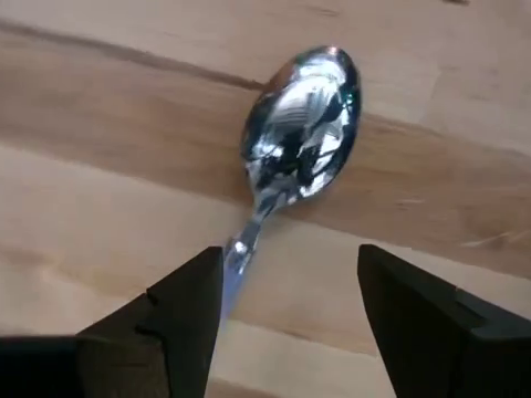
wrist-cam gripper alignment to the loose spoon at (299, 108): right: 0.2 cm, up: 4.3 cm
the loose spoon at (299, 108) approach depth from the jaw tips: 2.0 cm
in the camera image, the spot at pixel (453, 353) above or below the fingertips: below
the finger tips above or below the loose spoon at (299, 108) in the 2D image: below
